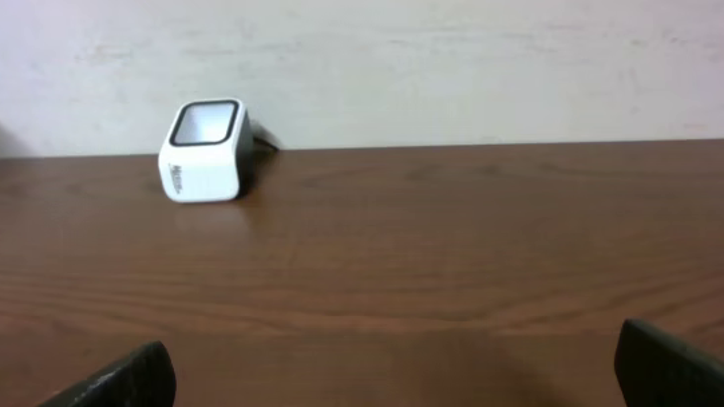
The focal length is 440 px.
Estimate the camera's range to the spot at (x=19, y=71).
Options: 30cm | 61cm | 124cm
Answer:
61cm
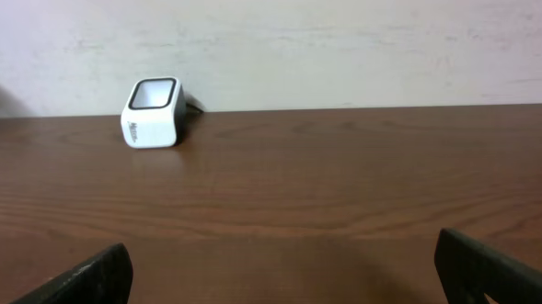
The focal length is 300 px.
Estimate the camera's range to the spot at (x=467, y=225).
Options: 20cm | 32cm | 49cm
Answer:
32cm
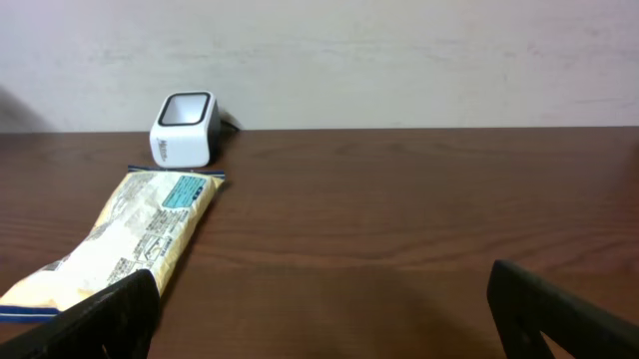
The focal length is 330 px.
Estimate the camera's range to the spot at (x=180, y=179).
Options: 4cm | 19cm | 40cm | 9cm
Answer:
40cm
